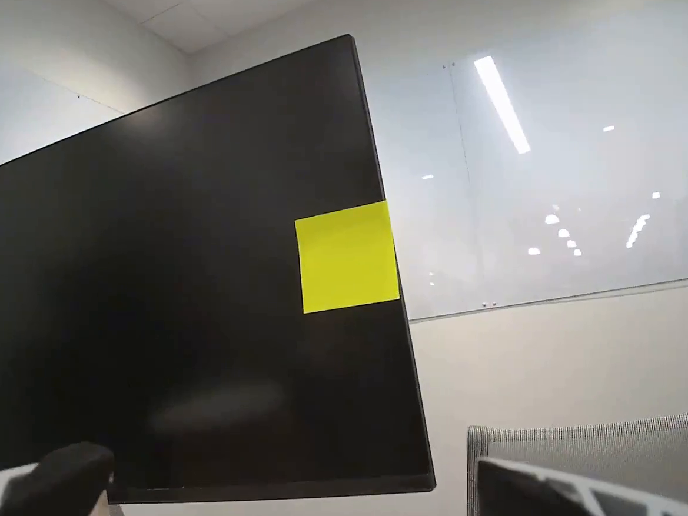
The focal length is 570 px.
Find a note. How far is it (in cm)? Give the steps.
Location: (346, 258)
Edges: (338, 210), (353, 306)
Size in the image = sqrt((353 - 338)**2 + (306 - 210)**2) = 97 px
Actual size ~ 7.6 cm
Distance from the camera = focal length * actual size / size in the image = 570 * 7.6 / 97 = 44.7 cm
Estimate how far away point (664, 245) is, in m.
2.291
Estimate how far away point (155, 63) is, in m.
3.260
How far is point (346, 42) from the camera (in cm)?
43.5
